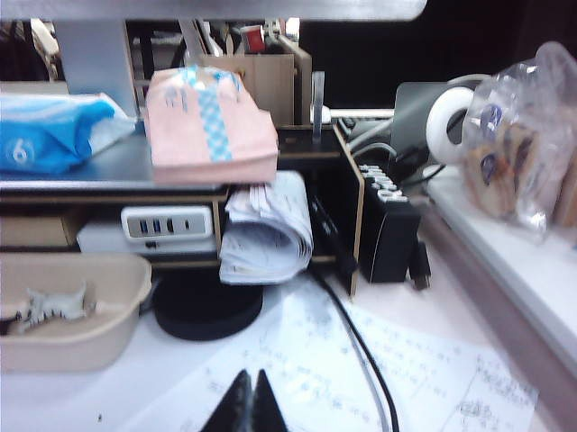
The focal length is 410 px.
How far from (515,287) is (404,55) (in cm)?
54.3

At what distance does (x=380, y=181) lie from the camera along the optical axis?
46.7 cm

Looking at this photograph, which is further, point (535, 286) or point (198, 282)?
point (198, 282)

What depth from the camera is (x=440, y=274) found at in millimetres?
447

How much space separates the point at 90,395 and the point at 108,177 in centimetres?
17.6

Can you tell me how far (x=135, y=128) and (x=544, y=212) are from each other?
439 millimetres

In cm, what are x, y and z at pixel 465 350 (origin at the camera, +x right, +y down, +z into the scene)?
(14.3, 11.4, 34.4)

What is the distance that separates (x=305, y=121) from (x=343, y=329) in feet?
0.967

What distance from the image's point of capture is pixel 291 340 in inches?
13.73

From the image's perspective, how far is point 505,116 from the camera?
0.403 metres

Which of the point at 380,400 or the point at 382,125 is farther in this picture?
the point at 382,125

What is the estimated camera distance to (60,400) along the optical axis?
0.291 metres

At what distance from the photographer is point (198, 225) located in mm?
370

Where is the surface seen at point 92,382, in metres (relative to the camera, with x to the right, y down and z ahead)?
(-0.149, 0.125, 0.306)

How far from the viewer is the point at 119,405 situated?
288mm

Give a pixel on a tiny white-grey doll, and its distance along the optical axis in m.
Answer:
[54,305], 0.365 m

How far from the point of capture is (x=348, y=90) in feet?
2.637

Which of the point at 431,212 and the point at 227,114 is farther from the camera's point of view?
the point at 431,212
